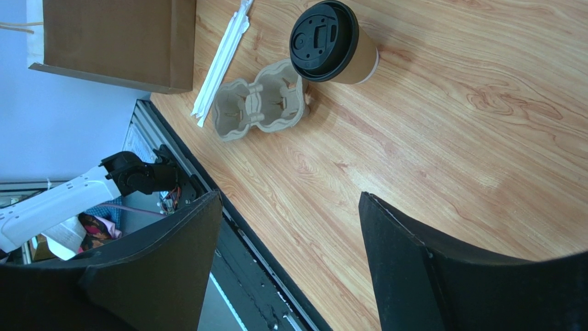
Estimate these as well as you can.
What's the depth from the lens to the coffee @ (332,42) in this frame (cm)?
31.0

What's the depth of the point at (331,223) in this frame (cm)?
43.5

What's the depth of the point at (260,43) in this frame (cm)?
53.1

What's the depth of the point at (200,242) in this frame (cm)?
11.8

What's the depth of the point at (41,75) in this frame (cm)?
68.6

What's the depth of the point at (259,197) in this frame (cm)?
53.3

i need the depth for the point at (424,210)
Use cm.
35.1

